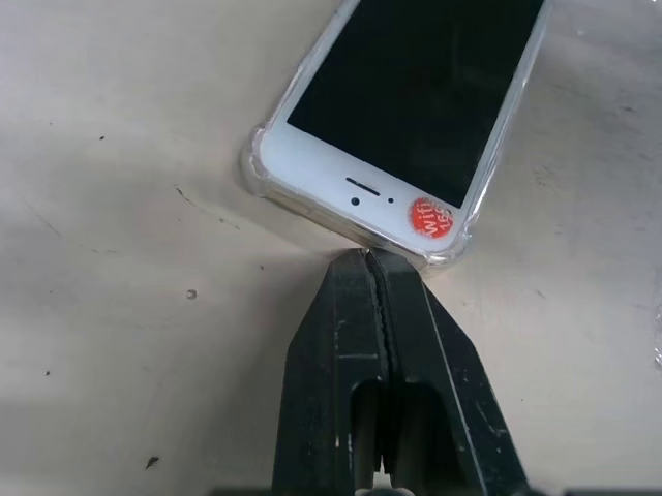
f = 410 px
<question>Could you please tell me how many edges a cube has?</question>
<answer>A cube has 12 edges.</answer>
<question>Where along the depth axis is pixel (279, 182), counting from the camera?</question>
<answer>The camera is 10.0 cm from pixel (279, 182).</answer>
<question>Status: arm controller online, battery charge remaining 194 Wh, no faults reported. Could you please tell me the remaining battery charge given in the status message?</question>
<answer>The remaining battery charge is 194 Wh.</answer>
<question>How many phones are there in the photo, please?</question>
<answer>There is one phone in the photo.</answer>
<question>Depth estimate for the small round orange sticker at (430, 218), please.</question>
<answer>Roughly 10.2 cm from the viewpoint.</answer>
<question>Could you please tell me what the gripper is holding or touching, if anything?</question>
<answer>The gripper's closed tips are at the edge of the phone in its clear case, but they don't appear to be holding anything.</answer>
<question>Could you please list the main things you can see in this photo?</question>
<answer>Phone, clear case, round sticker, gripper, pale surface</answer>
